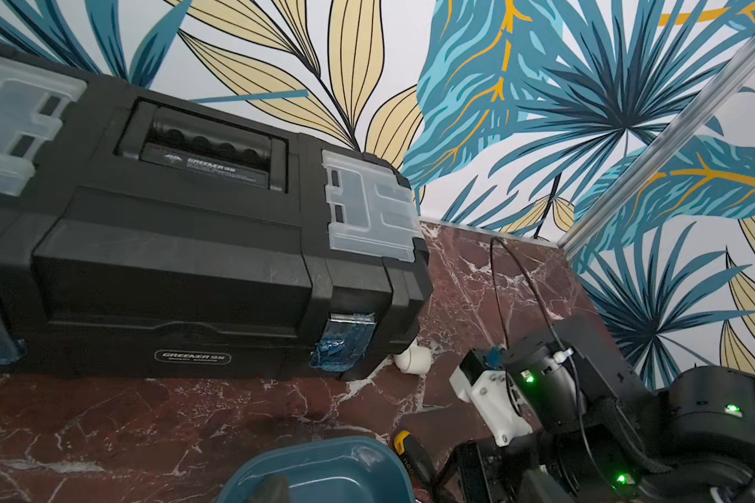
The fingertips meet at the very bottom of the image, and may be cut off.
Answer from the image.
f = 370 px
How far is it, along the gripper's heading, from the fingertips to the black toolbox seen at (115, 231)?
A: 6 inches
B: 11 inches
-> A
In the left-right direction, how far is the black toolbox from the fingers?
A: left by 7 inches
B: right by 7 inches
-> A
